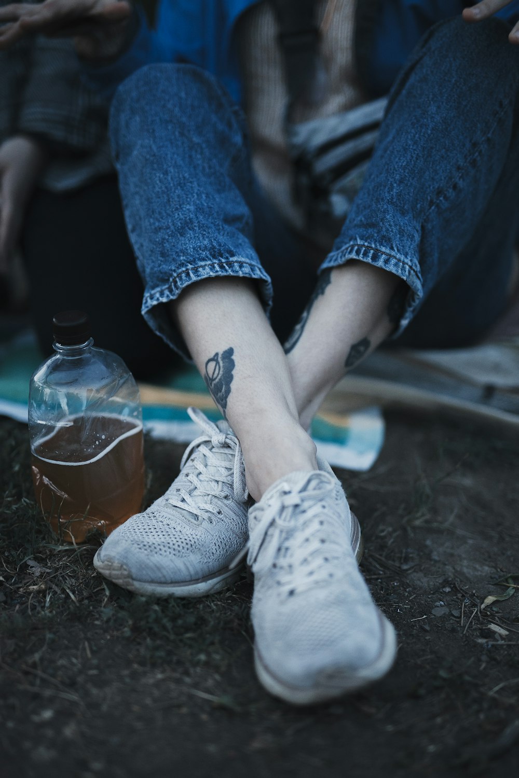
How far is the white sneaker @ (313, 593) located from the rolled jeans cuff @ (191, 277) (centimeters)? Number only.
31.4

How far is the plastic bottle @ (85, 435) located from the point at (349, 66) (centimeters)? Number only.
60.7

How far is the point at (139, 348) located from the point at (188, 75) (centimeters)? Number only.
37.3

